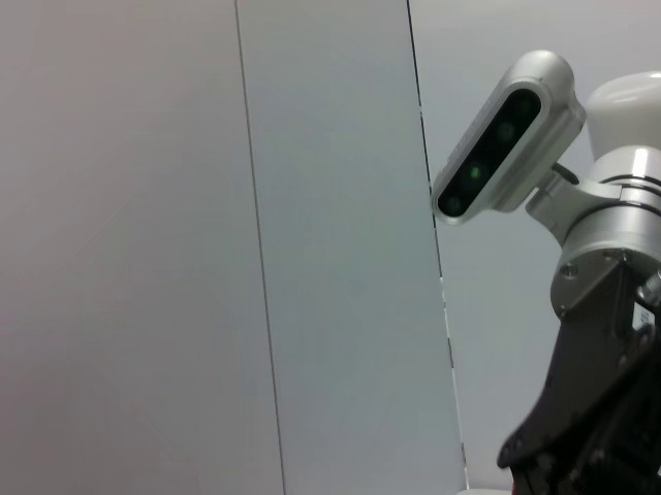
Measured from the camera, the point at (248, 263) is 59.3 cm away.
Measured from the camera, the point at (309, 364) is 65.8 cm away.
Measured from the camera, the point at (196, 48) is 56.0 cm away.
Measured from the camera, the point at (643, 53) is 78.0 cm away.
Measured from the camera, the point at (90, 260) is 45.3 cm away.
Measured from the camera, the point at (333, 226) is 71.8 cm away.
